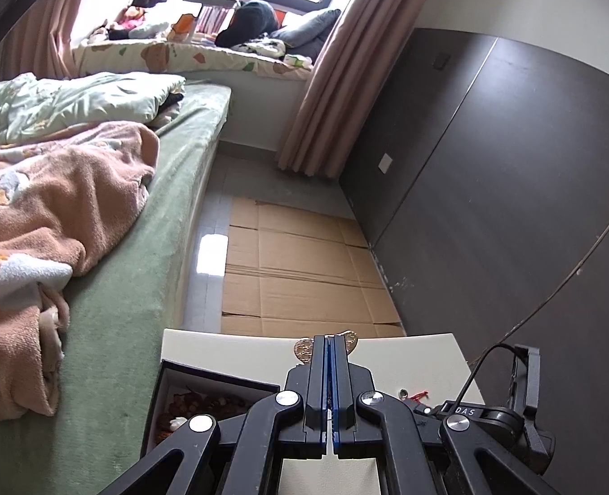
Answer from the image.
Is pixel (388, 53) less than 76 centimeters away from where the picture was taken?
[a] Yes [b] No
b
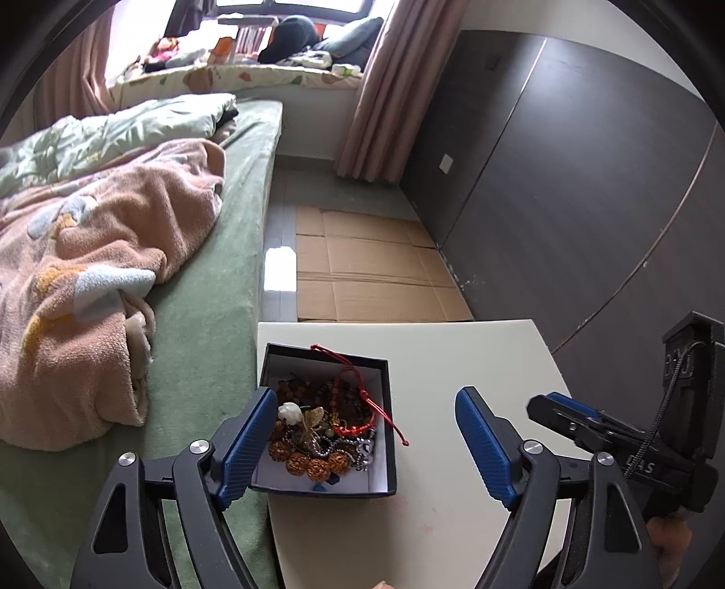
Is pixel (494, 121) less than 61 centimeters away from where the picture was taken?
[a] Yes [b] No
b
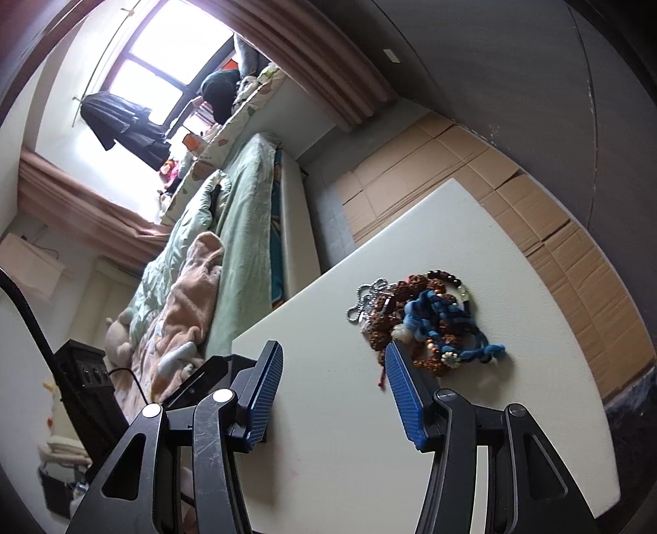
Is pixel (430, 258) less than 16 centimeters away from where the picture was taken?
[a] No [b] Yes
a
